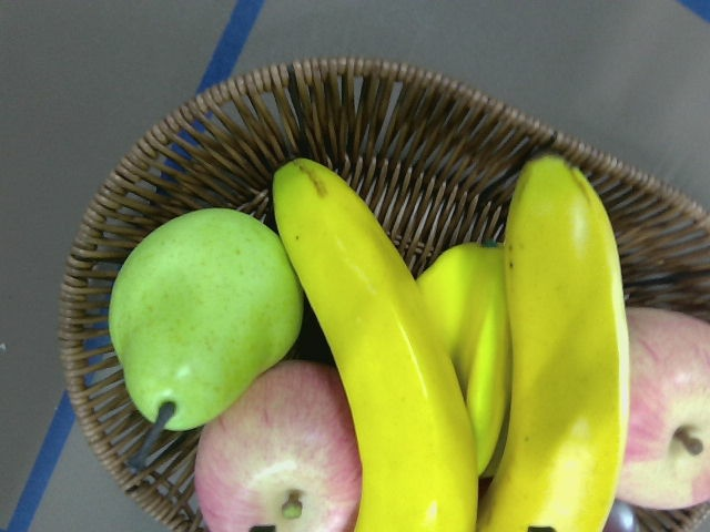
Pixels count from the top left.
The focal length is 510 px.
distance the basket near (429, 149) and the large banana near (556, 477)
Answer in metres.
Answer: ~0.135 metres
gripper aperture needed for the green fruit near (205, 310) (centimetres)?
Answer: ~7.3 centimetres
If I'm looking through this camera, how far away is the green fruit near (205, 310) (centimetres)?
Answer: ~17.2 centimetres
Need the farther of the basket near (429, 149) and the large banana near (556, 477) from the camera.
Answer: the basket
